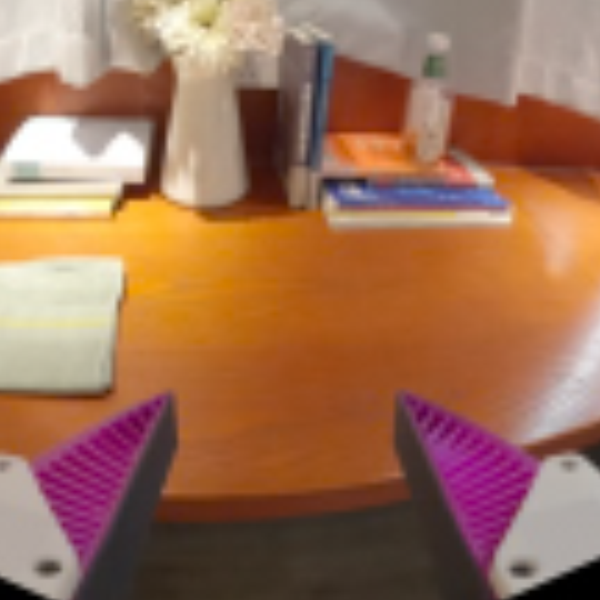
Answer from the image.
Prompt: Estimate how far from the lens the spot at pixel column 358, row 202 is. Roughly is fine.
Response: That's 67 cm.

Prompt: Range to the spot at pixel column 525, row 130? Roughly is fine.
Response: Maybe 87 cm.

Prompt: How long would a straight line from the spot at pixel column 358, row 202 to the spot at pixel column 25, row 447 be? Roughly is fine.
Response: Straight line: 52 cm.

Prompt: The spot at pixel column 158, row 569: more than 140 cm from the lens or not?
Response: no

